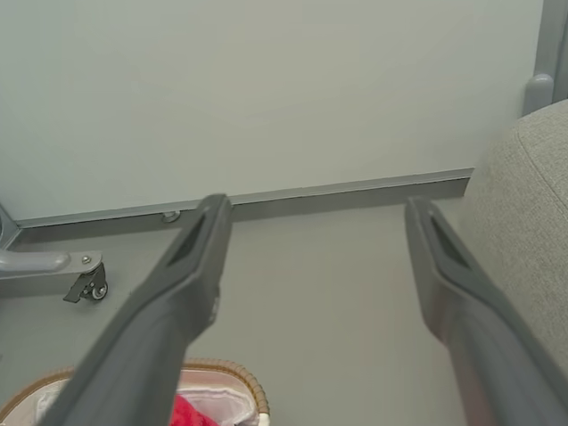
### Taking depth into account, what's the distance between the surface at (318, 249) and the surface at (464, 137) (centimeters)?
30.4 cm

### Is the surface at (562, 23) in front of the surface at (318, 249), as seen from the camera? Reply YES or NO.
YES

### Please compare the surface at (464, 137) and the surface at (514, 359) and say which is nearer to the camera.
The surface at (514, 359)

### Please tell me the depth of the surface at (24, 370) as seen from the camera. Answer in centimeters.
69.9 cm

